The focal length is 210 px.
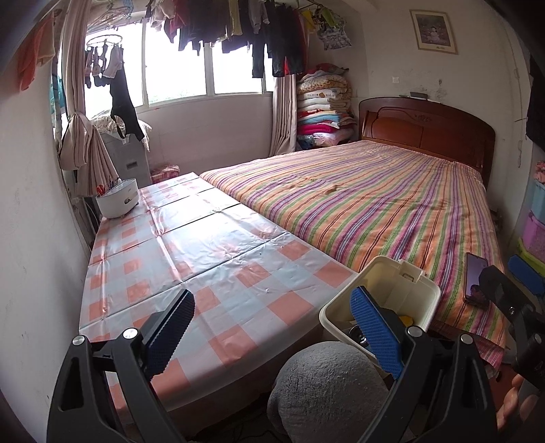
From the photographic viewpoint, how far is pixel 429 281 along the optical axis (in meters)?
0.32

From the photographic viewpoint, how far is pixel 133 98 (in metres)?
1.43

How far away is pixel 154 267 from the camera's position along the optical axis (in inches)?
16.86

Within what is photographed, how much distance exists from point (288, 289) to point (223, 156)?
231.7 centimetres

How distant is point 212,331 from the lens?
0.29 metres

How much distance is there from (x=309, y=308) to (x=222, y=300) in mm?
149

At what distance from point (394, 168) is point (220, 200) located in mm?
1033

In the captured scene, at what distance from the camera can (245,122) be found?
7.699 feet

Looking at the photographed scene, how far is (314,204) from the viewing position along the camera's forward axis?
65.7 centimetres

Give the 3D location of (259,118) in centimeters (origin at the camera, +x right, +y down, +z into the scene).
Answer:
(-16.5, -146.9, 244.1)

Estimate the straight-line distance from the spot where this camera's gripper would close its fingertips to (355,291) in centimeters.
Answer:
5.2

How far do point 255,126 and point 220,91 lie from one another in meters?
0.67

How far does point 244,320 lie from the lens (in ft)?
1.00

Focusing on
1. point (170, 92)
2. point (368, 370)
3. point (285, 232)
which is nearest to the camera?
point (368, 370)

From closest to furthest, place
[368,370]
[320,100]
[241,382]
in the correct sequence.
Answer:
[368,370] → [241,382] → [320,100]

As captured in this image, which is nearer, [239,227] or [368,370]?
[368,370]

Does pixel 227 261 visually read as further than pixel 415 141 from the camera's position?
No

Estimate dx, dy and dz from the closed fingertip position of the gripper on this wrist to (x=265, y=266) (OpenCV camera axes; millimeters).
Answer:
(-14, 36, 289)

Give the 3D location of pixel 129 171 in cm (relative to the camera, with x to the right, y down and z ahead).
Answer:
(-109.2, -45.5, 128.5)

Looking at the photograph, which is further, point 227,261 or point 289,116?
point 289,116

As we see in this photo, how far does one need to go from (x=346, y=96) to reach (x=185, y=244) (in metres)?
2.67

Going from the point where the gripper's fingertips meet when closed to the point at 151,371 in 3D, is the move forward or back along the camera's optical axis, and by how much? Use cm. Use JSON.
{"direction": "back", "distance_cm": 7.3}

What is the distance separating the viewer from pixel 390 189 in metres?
0.75

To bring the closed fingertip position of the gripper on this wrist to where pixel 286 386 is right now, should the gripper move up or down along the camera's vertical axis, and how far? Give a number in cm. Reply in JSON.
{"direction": "down", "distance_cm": 15.3}

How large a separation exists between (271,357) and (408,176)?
1121 mm

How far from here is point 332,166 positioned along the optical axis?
3.432ft

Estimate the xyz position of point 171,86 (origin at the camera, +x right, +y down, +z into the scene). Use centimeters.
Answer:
(-107.2, -153.5, 163.5)
